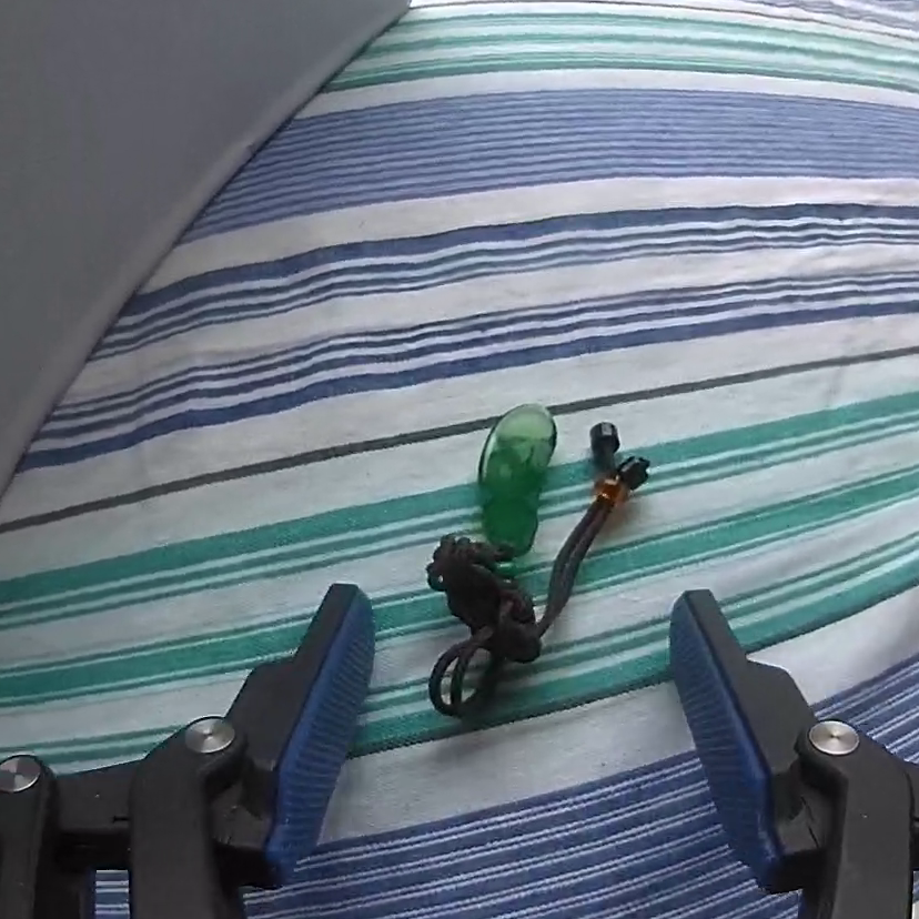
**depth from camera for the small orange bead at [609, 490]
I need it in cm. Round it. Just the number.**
14

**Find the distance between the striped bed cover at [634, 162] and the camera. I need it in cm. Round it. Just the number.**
20

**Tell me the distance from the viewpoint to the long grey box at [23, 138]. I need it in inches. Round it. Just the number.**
4

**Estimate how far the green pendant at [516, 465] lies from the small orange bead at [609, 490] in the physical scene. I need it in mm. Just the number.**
20

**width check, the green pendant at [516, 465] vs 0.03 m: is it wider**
no

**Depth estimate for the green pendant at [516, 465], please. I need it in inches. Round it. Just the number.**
5

